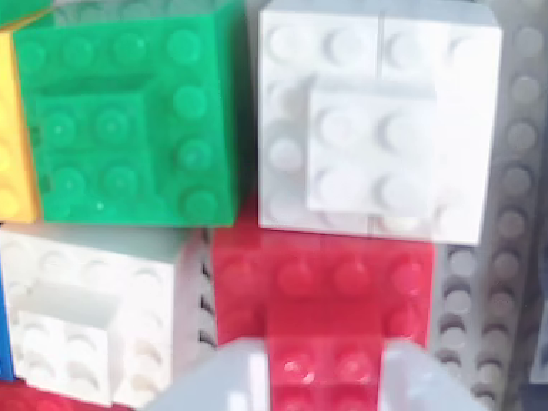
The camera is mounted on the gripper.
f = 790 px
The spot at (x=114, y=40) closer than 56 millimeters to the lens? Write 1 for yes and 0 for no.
0

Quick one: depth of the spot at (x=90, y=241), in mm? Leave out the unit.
127

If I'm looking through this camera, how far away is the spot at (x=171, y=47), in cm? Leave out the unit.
10.7

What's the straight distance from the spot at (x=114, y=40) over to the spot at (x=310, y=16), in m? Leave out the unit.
0.028

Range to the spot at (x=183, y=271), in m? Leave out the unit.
0.132

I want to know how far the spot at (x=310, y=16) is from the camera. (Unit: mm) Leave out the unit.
102

